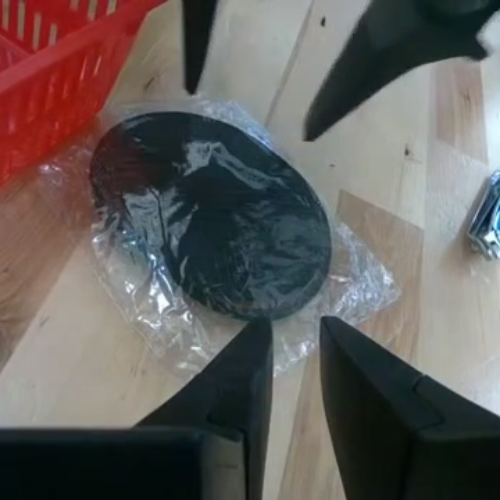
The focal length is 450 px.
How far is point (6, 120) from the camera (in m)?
0.115
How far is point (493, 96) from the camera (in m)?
0.314
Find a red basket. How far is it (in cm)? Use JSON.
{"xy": [3, 35], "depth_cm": 17.4}
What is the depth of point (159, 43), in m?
0.213
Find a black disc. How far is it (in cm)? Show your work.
Location: (220, 209)
Edge pixels: (119, 124), (313, 296)
Apparent span = √((313 - 119)² + (296 - 124)²) = 259 px
Physical span ≈ 10.0 cm
Depth = focal length × physical span / apparent span = 450 × 10.0 / 259 = 17.4 cm
